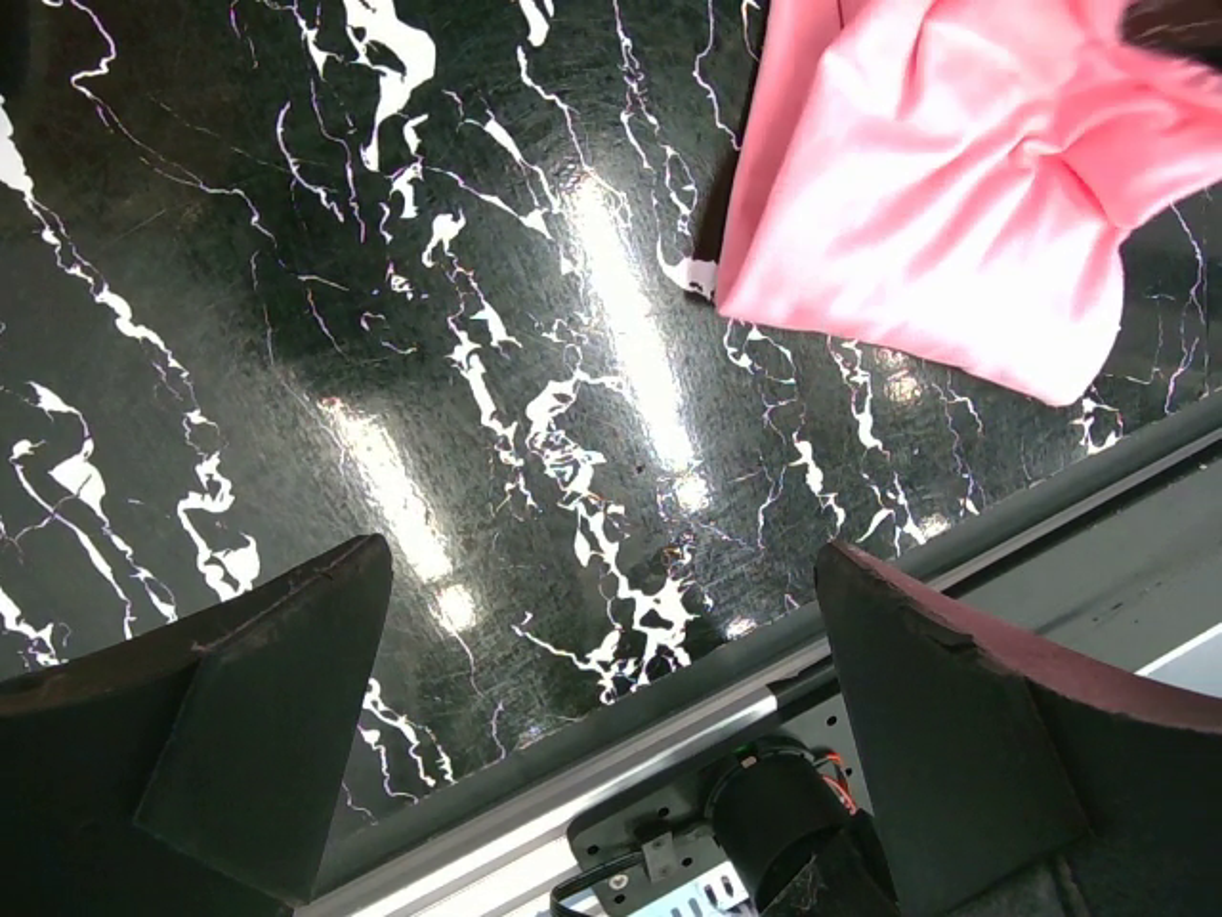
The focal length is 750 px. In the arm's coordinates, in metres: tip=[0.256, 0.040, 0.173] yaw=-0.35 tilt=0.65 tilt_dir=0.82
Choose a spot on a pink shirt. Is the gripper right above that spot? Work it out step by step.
Pink shirt: pixel (936, 191)
Where the gripper would land: (494, 406)
Error right in the picture: about 0.174 m
Error up in the picture: about 0.086 m
Picture right, in the arm's axes = (cos(yaw), sin(yaw)) = (cos(-0.35), sin(-0.35)) = (0.939, -0.343)
Picture up, in the arm's axes = (-sin(yaw), cos(yaw)) = (0.343, 0.939)
Move = error right * picture right + error up * picture up = 0.174 * (0.939, -0.343) + 0.086 * (0.343, 0.939) = (0.193, 0.021) m
Goal = tip + move = (0.256, 0.040) + (0.193, 0.021) = (0.449, 0.061) m
Distance to move = sqrt(0.193^2 + 0.021^2) = 0.194 m
Lined up (within 0.02 m)? 0.194 >= 0.02, so no
